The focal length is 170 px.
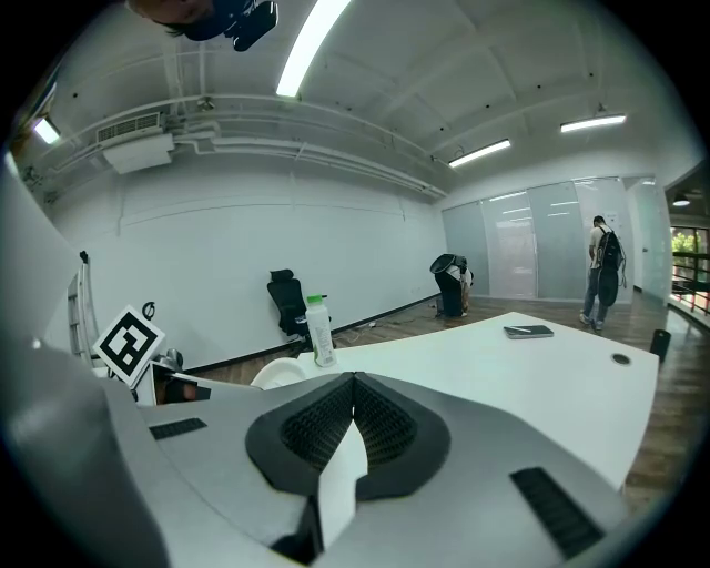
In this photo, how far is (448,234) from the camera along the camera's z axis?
404.2 centimetres

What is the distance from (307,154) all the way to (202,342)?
9.569ft

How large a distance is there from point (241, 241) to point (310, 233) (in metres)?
0.991

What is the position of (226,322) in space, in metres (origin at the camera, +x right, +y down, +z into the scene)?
(-1.698, 0.449, 1.877)

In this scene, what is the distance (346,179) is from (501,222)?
3481mm

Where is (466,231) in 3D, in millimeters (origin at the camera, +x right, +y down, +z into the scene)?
(2788, -1433, 3631)

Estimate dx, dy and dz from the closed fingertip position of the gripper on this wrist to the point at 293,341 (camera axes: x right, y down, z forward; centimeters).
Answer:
(-92.3, 74.2, 226.8)

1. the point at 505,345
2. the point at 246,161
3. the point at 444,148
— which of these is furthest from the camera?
the point at 444,148

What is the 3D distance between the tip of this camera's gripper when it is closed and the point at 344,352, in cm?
44.8

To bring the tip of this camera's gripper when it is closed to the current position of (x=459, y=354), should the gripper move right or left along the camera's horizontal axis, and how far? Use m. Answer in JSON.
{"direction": "right", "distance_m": 0.302}

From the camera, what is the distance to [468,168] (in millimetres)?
3126

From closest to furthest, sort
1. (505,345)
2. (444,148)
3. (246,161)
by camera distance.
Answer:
(505,345)
(246,161)
(444,148)

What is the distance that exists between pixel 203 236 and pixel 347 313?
243.7 centimetres

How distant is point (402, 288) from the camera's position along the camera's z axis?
11.631ft

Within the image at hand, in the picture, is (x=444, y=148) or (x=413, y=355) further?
(x=444, y=148)

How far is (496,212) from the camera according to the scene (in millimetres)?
2941

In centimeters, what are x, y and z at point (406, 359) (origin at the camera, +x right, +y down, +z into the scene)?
(14.4, 20.2, 44.0)

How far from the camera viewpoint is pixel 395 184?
11.178ft

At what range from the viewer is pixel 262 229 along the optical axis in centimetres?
207.2

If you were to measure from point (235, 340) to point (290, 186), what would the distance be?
235.3cm

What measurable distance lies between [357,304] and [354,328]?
1.418 ft

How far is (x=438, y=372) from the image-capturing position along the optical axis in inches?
14.16

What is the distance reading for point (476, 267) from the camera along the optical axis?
3.604m

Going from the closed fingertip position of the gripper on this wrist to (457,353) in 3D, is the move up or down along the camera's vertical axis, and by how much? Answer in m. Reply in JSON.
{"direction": "down", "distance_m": 0.132}

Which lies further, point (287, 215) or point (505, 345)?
point (287, 215)

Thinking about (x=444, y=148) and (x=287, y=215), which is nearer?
(x=287, y=215)

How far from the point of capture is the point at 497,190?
277.3 centimetres
